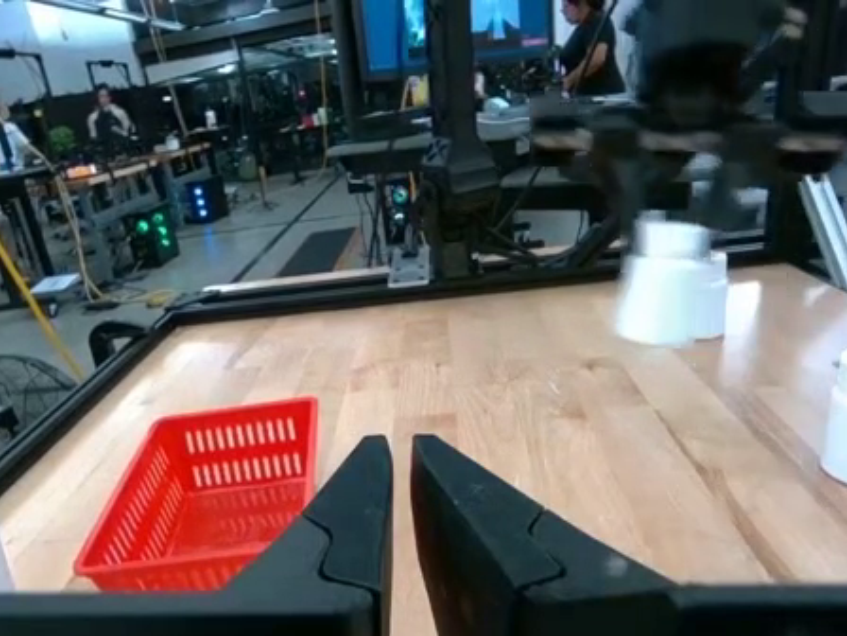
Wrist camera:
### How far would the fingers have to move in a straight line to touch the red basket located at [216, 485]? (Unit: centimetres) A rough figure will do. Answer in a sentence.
The Euclidean distance from the gripper fingertips to the red basket located at [216, 485] is 33 cm.

